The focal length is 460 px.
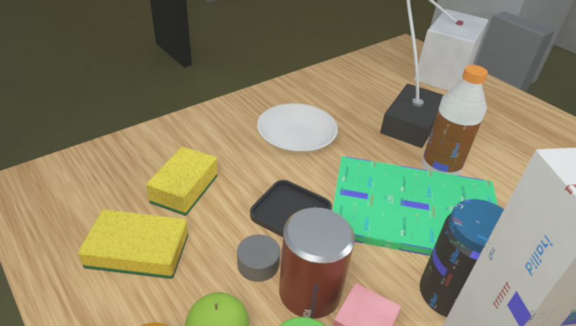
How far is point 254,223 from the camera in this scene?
24.30 inches

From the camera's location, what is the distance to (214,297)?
462 mm

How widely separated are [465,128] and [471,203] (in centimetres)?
19.7

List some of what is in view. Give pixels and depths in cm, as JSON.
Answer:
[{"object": "tray", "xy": [284, 205], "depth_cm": 64.3}, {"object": "cylinder", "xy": [258, 257], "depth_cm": 54.0}, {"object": "sponge", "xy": [182, 180], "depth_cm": 61.7}, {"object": "can", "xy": [314, 261], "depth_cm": 44.4}]

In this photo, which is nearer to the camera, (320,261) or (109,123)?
(320,261)

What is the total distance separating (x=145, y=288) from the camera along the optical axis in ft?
1.743

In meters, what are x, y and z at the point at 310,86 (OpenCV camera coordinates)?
(0.045, -0.151, 0.899)

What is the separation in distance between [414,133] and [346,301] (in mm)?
374

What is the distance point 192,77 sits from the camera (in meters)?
2.333

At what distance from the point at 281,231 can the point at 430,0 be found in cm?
56.8

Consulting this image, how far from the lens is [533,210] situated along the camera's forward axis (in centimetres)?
27.8

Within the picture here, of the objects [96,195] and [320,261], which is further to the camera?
[96,195]

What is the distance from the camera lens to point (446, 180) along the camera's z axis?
2.258 ft

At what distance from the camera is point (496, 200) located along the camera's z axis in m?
0.682

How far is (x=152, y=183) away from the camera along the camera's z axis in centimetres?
61.0

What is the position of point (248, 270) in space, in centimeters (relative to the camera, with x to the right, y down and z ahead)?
(-4.7, 12.6, 53.5)

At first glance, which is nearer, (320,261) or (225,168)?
(320,261)

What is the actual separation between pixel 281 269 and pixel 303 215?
6.6 cm
